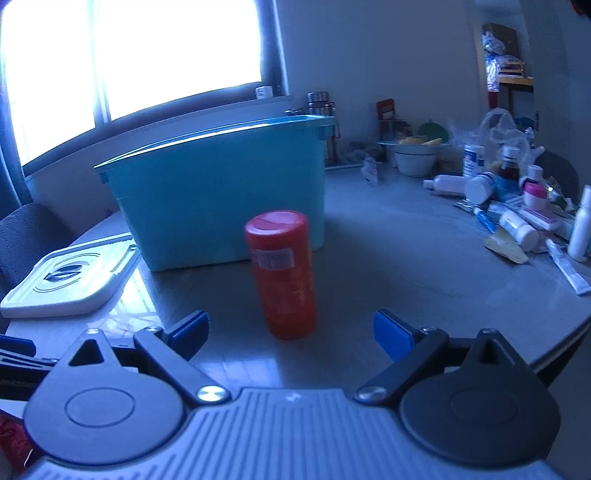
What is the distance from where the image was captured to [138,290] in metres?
0.329

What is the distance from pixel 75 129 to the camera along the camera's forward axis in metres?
0.833

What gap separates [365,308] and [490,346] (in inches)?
7.31

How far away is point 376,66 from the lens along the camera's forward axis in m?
0.728

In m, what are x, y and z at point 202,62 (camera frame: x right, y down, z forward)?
(-0.345, -0.702, 0.830)

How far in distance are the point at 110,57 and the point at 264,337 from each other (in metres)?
1.213

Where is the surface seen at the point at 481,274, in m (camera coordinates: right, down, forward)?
(0.225, 0.032, 0.270)

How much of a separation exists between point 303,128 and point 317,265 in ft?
0.536

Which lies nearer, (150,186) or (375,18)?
(150,186)

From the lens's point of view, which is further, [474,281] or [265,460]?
[474,281]

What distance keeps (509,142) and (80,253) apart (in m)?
0.937

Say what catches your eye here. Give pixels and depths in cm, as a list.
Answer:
- red canister [283, 273]: 20.0 cm
- round grey table [388, 259]: 32.9 cm
- teal bin [218, 192]: 30.1 cm

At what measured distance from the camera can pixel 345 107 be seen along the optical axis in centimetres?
78.7

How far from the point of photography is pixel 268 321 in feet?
0.770

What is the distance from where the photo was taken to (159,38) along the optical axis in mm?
742

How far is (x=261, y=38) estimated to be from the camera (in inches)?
30.03

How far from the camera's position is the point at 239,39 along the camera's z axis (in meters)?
0.804

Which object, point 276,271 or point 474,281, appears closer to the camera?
point 276,271
